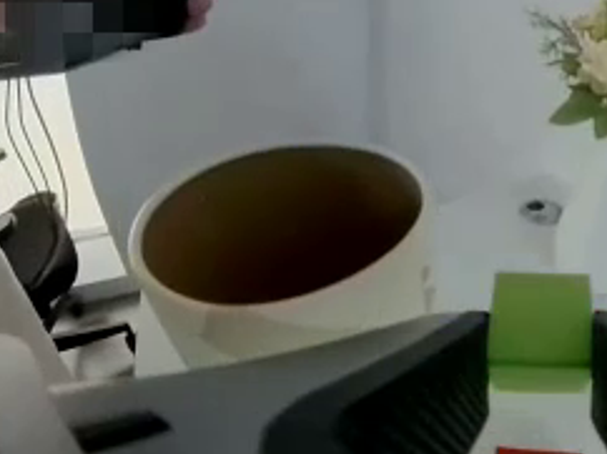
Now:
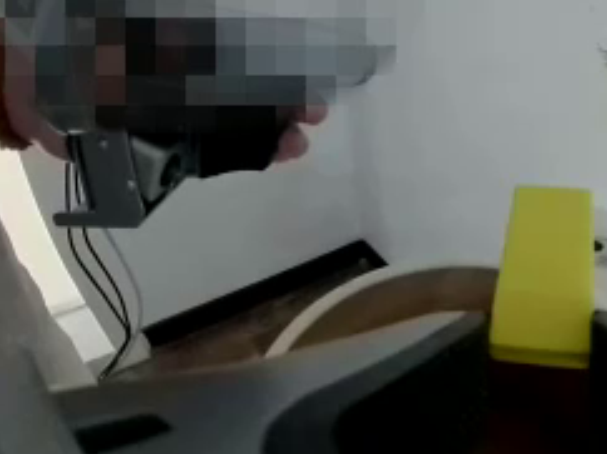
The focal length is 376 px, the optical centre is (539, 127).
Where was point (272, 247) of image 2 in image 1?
hidden
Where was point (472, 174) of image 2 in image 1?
[457, 143]
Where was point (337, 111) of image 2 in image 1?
[355, 82]
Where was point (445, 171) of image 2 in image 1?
[436, 140]
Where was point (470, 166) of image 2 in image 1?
[455, 135]
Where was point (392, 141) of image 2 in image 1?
[398, 112]
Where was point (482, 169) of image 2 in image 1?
[465, 138]
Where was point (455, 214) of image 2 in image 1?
[442, 181]
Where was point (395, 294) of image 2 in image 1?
[292, 164]
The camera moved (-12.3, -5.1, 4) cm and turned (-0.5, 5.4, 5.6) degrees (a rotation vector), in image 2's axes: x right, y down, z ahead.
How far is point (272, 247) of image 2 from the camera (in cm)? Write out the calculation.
Same point in image 1: hidden, so can't triangulate
Depth: about 116.5 cm
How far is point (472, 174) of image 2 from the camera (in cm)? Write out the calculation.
Same point in image 1: (457, 143)
Lens distortion: small
Without the rotation = (457, 143) rotated by (0.5, -5.4, -5.6) degrees = (421, 150)
Shift in x = 421 - 472 = -51 px
Pixels from centre = 421 - 539 = -118 px
Depth = (focal length * move right - pixels from centre * move ahead) / shift = (376 * (-12.3) - (-118) * 4) / (-51) = (-4624.8 - (-472)) / (-51) = -4152.8 / (-51) = 81.4 cm
